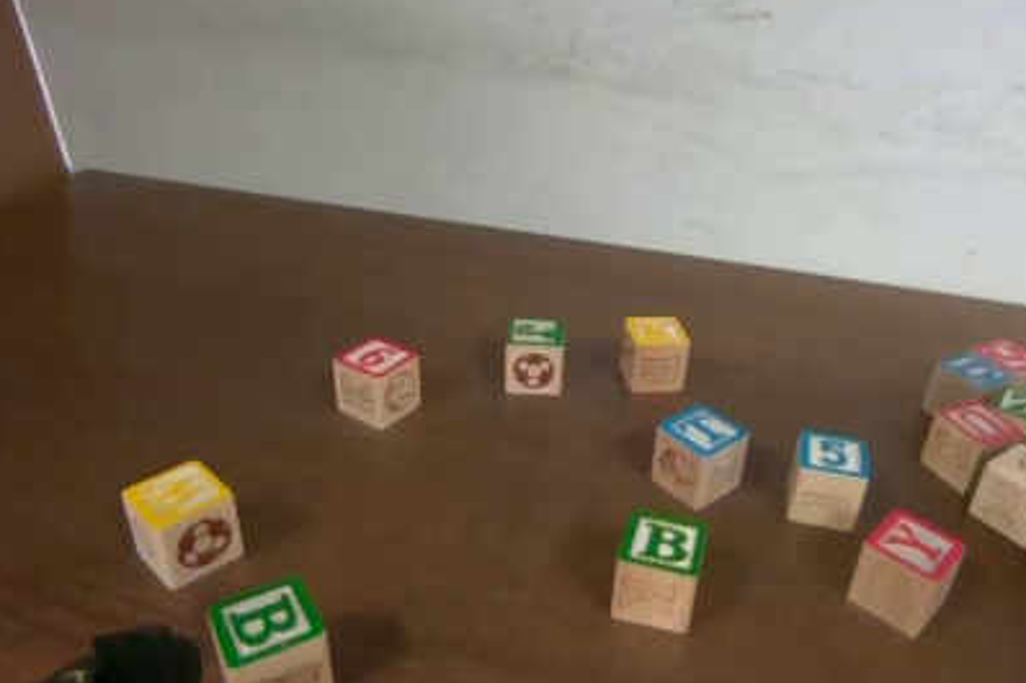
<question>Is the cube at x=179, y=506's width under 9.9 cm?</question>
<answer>yes</answer>
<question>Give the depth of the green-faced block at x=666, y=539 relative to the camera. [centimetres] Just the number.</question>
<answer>31.7</answer>
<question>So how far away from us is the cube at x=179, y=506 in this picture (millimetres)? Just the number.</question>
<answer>311</answer>
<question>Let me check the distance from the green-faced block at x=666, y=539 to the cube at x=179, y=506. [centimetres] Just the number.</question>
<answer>18.2</answer>
